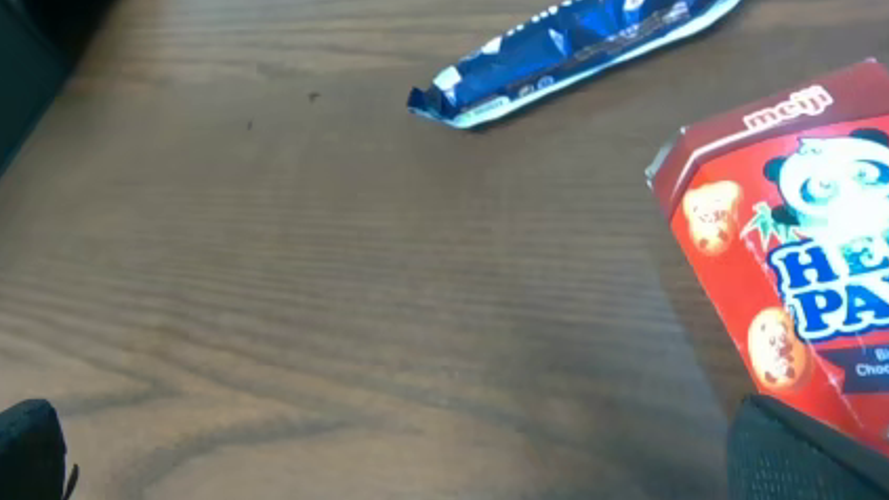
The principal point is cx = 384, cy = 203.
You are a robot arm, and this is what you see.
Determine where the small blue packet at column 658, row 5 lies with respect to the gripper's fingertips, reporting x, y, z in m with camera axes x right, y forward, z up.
(0.111, 0.179, 0.115)
